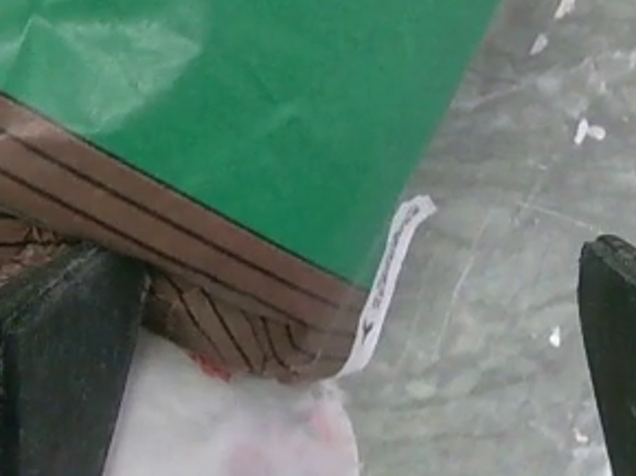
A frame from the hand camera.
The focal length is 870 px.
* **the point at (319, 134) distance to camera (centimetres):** 14
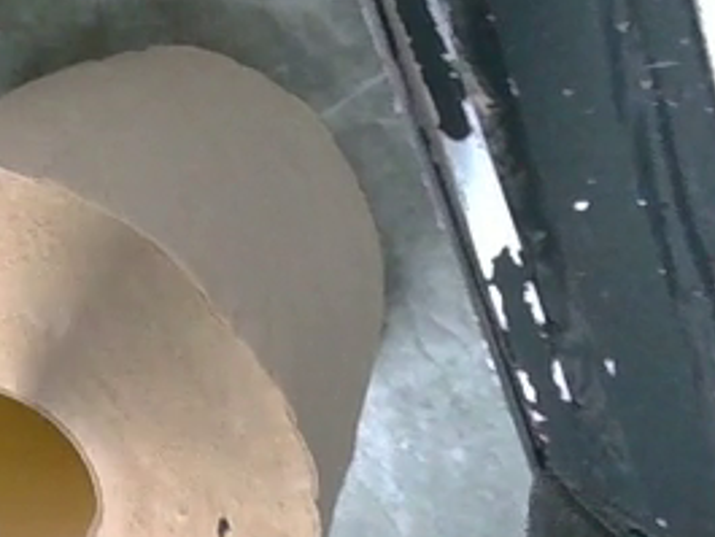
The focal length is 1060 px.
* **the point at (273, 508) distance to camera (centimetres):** 16
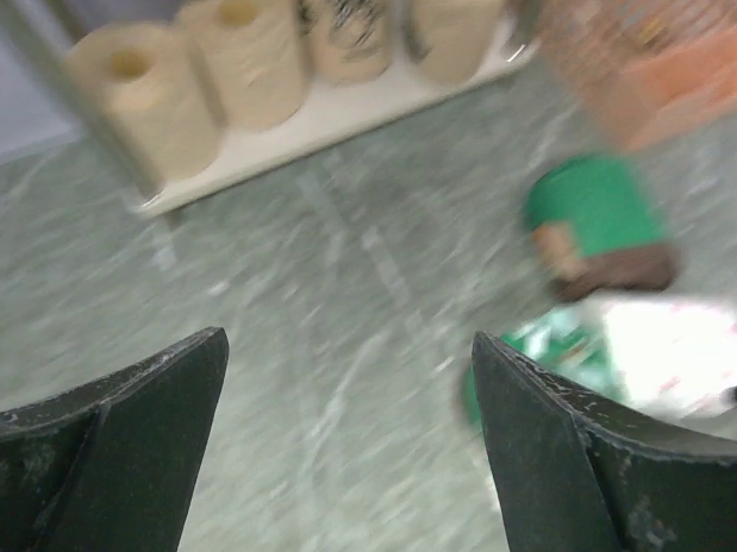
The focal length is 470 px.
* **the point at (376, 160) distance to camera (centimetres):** 58
